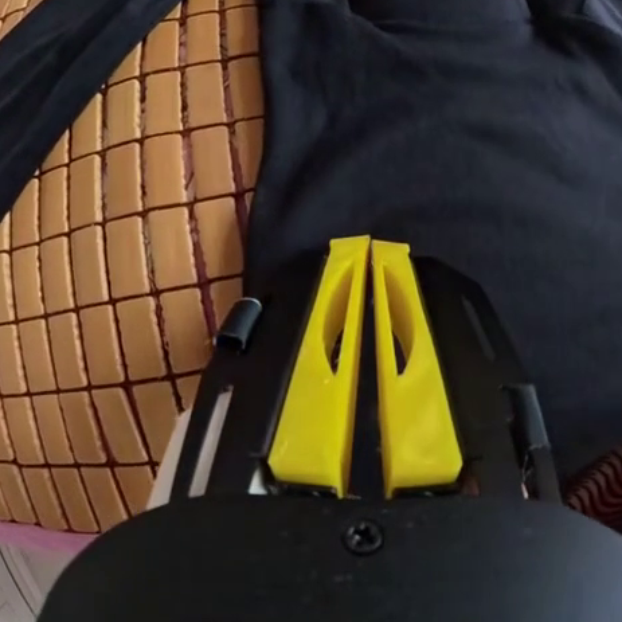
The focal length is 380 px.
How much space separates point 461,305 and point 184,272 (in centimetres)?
13.2

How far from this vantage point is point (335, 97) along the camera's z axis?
16.9cm

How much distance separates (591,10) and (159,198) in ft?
0.967

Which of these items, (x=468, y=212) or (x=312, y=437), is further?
(x=468, y=212)

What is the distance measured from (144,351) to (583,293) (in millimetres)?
227

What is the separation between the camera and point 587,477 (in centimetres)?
36.2

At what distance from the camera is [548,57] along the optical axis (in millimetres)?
159

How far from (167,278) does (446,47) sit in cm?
19.0

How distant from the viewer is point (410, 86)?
16.5 centimetres

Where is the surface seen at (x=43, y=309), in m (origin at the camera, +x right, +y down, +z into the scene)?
(-0.147, 0.006, 0.183)

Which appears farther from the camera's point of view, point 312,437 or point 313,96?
point 313,96

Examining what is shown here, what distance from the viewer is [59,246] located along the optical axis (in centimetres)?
18.2

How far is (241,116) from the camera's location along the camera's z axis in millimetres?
177

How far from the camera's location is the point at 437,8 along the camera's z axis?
15.7 cm

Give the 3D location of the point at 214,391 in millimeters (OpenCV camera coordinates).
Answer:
(-21, 18, 82)

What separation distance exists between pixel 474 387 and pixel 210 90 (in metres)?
0.191

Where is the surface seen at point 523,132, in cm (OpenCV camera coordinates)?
(11.3, -9.3, 16.5)

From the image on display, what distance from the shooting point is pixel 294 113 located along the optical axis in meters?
0.171

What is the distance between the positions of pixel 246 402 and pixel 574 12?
0.283 metres

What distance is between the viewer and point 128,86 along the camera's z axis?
0.179 m

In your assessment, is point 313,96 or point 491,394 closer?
point 491,394
